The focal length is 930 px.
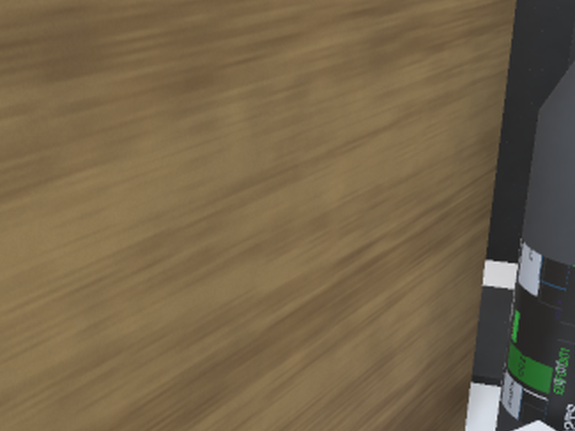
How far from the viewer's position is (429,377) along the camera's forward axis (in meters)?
0.556

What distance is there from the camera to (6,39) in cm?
24.8

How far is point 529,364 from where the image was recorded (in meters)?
0.569

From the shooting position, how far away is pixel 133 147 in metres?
0.296
